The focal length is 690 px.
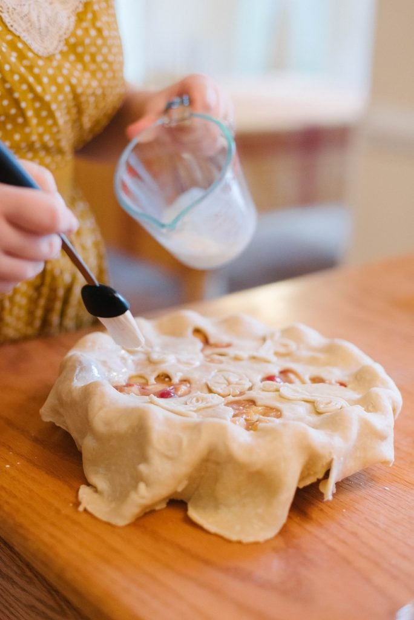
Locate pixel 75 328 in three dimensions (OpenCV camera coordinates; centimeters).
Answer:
(-17, 2, 88)

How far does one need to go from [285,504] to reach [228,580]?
71 mm

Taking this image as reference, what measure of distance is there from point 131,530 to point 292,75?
337 cm

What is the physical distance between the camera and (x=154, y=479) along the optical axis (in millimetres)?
460

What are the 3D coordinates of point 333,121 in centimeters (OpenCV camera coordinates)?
(46, -68, 250)

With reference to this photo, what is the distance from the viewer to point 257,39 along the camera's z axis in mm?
3811

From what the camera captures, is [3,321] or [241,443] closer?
[241,443]

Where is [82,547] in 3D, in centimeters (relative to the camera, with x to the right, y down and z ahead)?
(-8, 15, 43)

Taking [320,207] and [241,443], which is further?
[320,207]

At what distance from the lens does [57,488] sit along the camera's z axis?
0.50 m

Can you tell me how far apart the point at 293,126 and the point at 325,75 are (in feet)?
4.69

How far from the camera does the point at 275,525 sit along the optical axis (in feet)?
1.49

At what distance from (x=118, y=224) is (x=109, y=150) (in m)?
1.31

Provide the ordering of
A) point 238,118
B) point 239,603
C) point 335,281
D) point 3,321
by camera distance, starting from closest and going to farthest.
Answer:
1. point 239,603
2. point 3,321
3. point 335,281
4. point 238,118

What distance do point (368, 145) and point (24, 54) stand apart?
1.51 meters

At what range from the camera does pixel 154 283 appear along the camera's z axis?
2779 mm

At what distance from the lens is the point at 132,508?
17.9 inches

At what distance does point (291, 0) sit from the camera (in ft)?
11.5

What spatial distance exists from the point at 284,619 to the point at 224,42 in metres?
3.91

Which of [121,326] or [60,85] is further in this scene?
[60,85]

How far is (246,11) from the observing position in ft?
12.3

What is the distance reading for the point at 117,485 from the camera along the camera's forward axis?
48 cm

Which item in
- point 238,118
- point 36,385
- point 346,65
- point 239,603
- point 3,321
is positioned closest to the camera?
point 239,603
